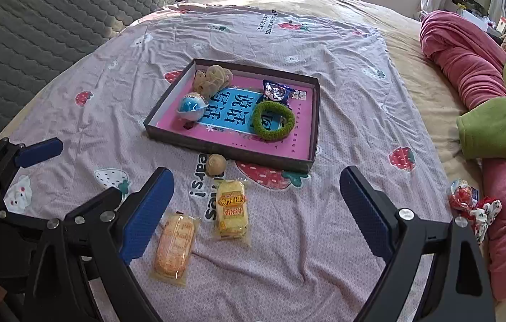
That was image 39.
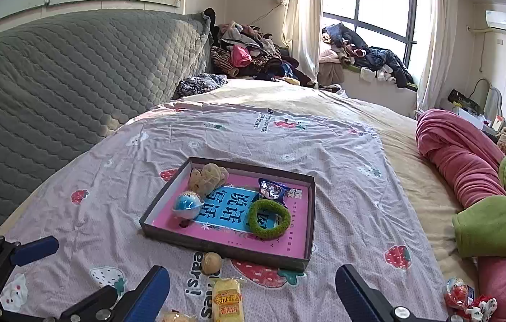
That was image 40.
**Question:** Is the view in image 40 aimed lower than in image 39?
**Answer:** No.

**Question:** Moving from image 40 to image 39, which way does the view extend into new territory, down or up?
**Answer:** Down.

